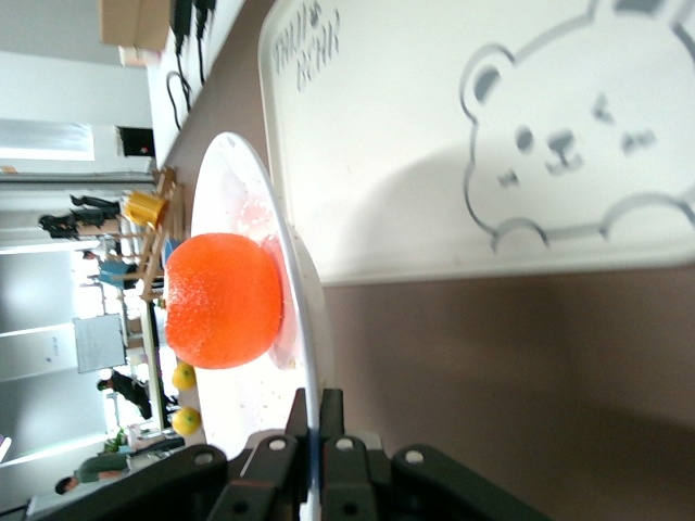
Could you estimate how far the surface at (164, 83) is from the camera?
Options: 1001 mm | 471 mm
1001 mm
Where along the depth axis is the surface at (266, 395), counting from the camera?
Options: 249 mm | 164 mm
249 mm
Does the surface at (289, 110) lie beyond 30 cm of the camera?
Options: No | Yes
Yes
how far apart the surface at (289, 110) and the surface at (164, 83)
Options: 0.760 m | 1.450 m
0.760 m
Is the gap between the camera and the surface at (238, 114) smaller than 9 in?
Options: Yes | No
No
